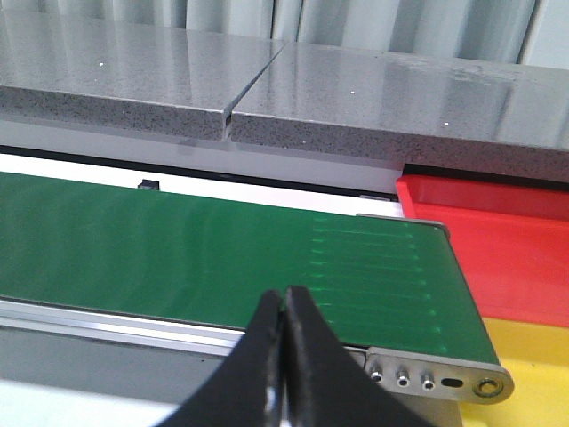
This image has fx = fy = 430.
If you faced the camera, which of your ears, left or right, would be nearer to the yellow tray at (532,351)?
left
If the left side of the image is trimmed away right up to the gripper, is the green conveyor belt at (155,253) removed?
yes
